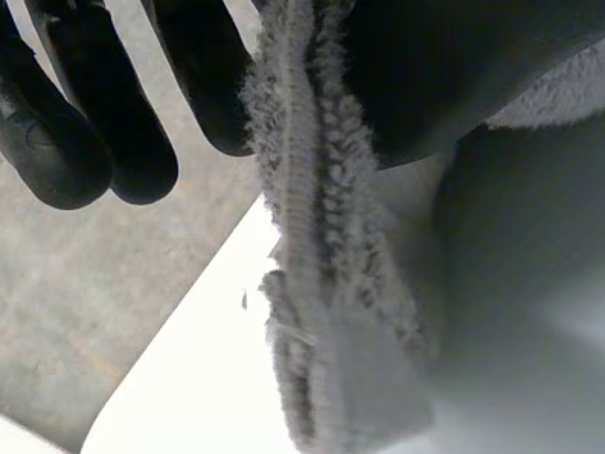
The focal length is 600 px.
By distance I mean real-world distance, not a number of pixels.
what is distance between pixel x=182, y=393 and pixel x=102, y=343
They're about 0.162 metres apart.
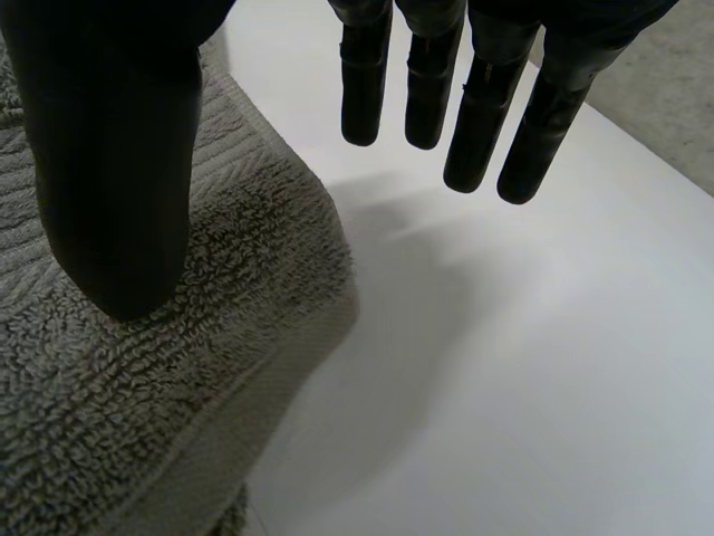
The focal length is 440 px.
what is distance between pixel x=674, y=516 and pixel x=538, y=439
They're about 0.073 metres apart.
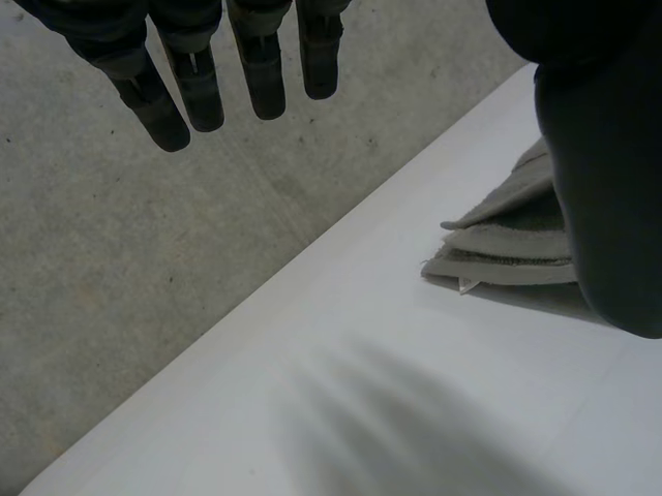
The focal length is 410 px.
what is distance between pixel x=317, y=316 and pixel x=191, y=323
They're about 0.274 metres apart.
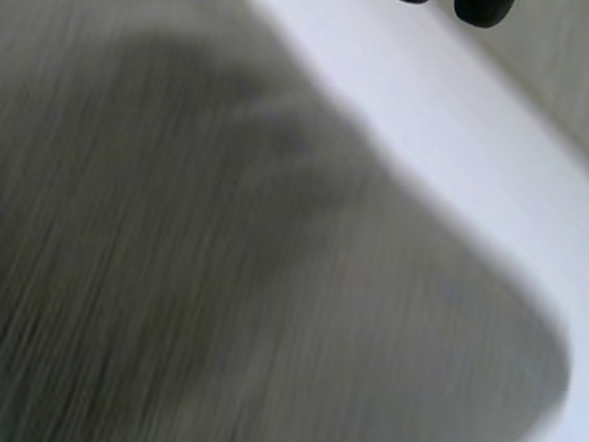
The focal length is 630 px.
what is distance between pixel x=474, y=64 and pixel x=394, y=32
They're about 0.104 metres apart.
